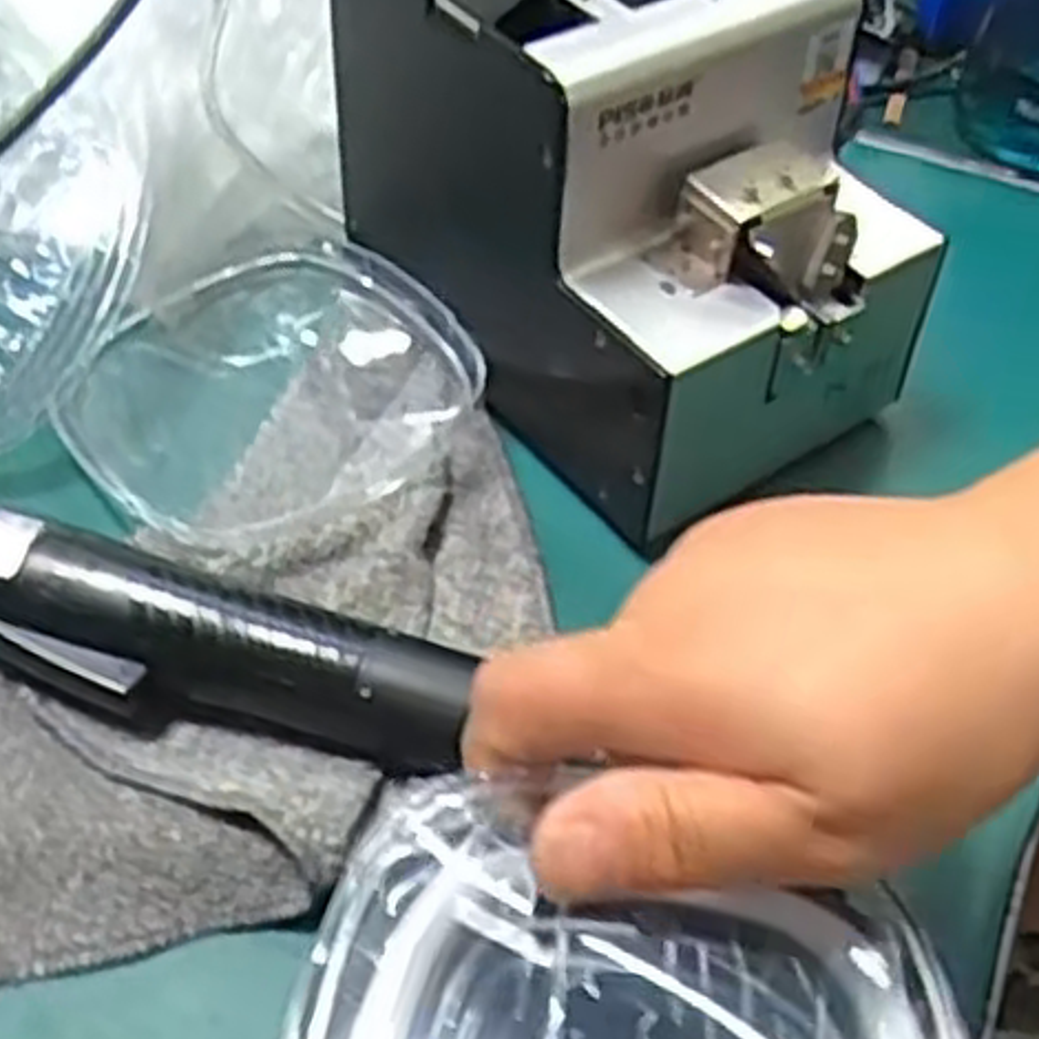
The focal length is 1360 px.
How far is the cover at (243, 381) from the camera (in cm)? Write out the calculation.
Edge pixels: (114, 509), (426, 290)
Real span ≈ 13.1 cm
Apparent span = √((426 − 114)² + (509 − 290)²) = 381 px
Distance = focal length × real span / apparent span = 1360 × 13.1 / 381 = 46.8 cm
